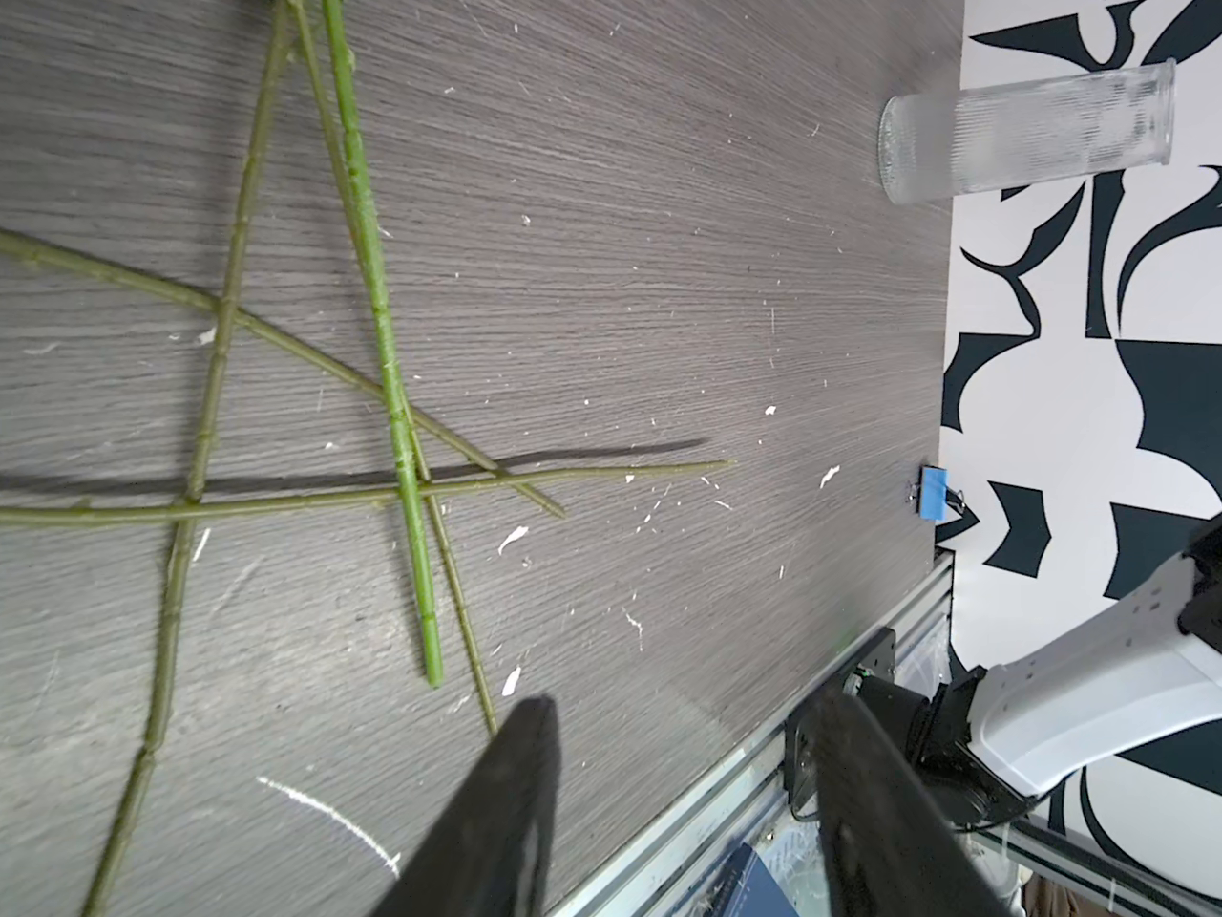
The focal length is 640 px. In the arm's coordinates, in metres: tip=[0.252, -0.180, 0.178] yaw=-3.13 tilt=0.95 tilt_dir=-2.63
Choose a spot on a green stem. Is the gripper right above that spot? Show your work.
Green stem: pixel (216, 512)
Going straight down, the gripper lands at: (254, 525)
Offset right in the picture ≈ -0.013 m
Offset up in the picture ≈ 0.008 m
Picture right, in the arm's axes = (cos(yaw), sin(yaw)) = (cos(-3.13), sin(-3.13)) = (-1.000, -0.012)
Picture up, in the arm's axes = (-sin(yaw), cos(yaw)) = (0.012, -1.000)
Move = offset right × picture right + offset up × picture up = -0.013 × (-1.000, -0.012) + 0.008 × (0.012, -1.000) = (0.013, -0.008) m
Target = tip + move = (0.252, -0.180) + (0.013, -0.008) = (0.265, -0.188) m
Distance to move = √(0.013² + (-0.008)²) = 0.015 m
Lined up (within 0.02 m)? 0.015 < 0.02, so yes
